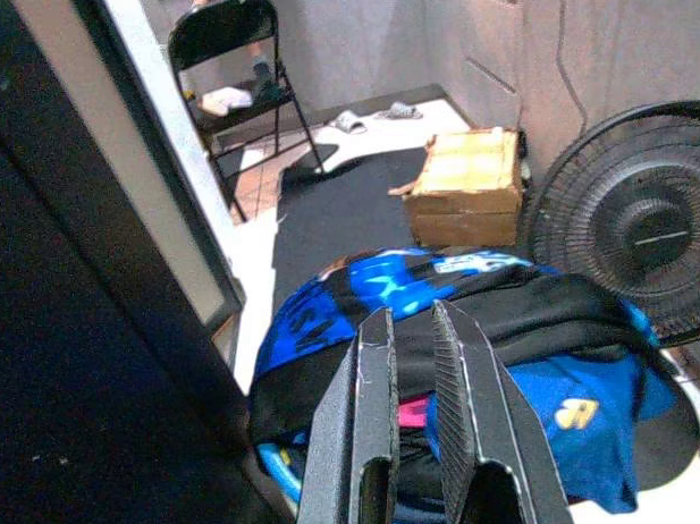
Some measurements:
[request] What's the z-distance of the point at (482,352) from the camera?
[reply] 8.9 cm.
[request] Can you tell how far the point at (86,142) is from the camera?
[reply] 35.4 cm.
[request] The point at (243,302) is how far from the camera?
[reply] 130.4 cm.
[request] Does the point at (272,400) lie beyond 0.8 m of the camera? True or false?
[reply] False.
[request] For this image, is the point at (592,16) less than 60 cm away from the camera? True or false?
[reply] False.
